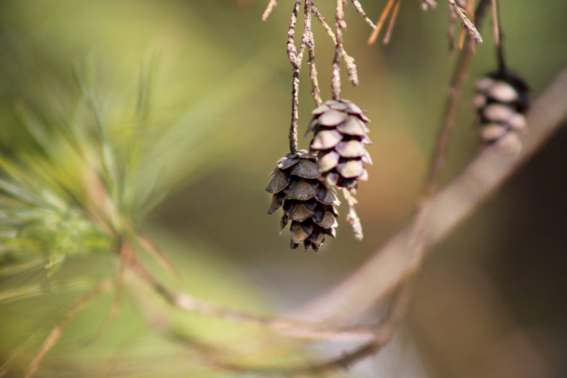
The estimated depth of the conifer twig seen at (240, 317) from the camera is 131 millimeters.
